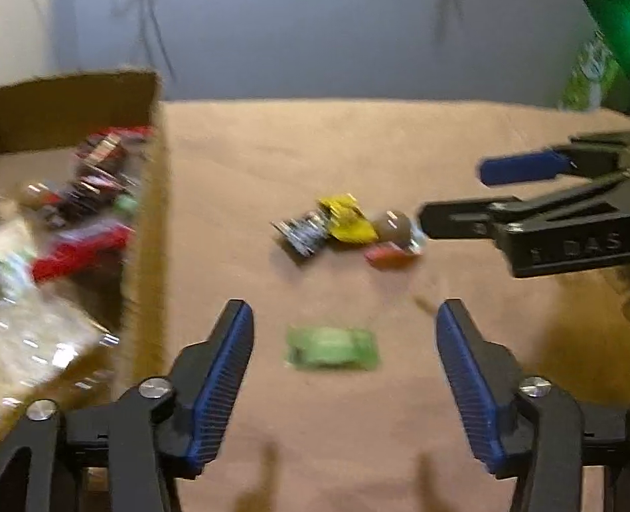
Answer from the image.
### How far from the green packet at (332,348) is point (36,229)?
18 cm

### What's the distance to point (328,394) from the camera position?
19 cm

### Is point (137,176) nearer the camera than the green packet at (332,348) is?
nope

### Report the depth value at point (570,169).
20 cm

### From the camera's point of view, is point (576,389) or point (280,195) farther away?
point (280,195)

